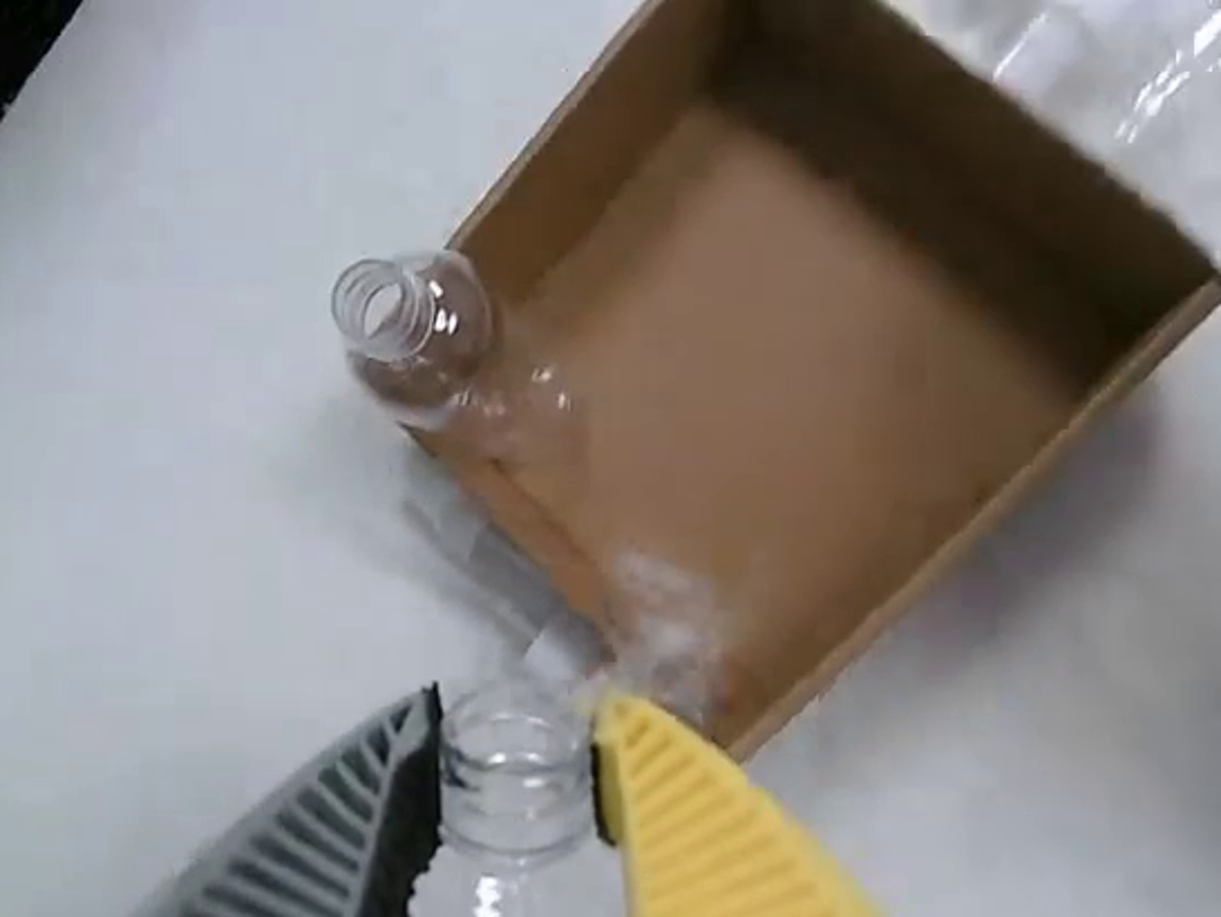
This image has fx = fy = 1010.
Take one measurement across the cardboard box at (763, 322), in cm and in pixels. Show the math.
Physical span ~ 16.6 cm
Endpoints: (533, 553), (993, 93)
Span in pixels = sqrt((993 - 533)**2 + (553 - 93)**2) = 651 px
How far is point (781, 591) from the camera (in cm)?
29.5
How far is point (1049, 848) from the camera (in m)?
0.272
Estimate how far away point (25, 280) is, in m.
0.381
